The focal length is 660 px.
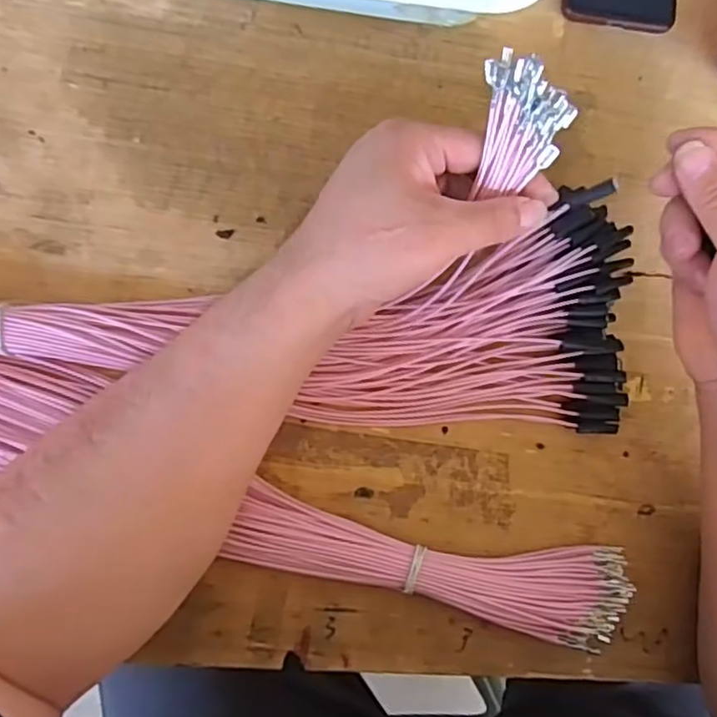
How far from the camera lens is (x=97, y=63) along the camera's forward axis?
0.41 metres

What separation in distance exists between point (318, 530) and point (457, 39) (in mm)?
313

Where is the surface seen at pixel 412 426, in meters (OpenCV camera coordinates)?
(0.035, 0.041, 0.401)

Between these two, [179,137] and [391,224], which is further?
[179,137]

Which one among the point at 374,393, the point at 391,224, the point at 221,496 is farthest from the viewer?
the point at 374,393

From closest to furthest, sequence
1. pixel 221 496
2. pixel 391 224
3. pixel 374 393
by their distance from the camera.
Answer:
pixel 391 224, pixel 221 496, pixel 374 393

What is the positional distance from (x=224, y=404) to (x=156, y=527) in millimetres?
62

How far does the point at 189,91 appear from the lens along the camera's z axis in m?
0.41

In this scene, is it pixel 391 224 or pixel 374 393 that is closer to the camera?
pixel 391 224

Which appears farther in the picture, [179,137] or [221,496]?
[179,137]

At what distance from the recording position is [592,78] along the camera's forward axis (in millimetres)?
420

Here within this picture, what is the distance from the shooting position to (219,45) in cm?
40.9

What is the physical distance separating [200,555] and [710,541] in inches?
10.98

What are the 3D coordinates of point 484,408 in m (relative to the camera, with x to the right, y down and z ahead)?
(0.079, 0.031, 0.398)

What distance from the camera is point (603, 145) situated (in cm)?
41.6

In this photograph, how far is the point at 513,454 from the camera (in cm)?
40.0

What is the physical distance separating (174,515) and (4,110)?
0.26m

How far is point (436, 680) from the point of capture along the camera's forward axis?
103.4 centimetres

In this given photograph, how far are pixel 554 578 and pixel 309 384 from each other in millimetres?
182

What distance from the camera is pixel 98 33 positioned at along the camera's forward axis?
1.333 feet

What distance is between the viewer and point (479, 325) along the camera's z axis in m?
0.39

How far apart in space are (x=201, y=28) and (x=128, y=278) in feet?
0.52

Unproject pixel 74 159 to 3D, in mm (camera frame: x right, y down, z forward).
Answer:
(-160, -115, 399)
